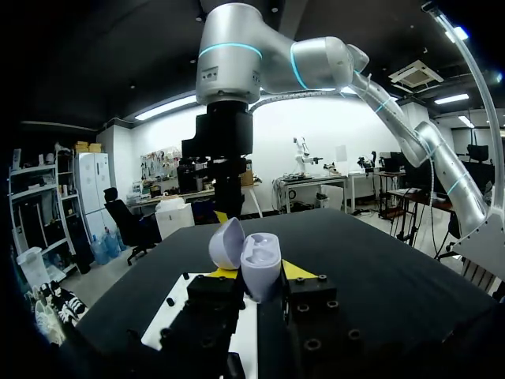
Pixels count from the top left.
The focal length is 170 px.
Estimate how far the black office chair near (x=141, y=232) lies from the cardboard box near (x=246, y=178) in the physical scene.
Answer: about 67.4 in
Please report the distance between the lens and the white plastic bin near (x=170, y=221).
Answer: about 76.0 in
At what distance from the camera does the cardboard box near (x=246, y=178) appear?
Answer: about 96.0 in
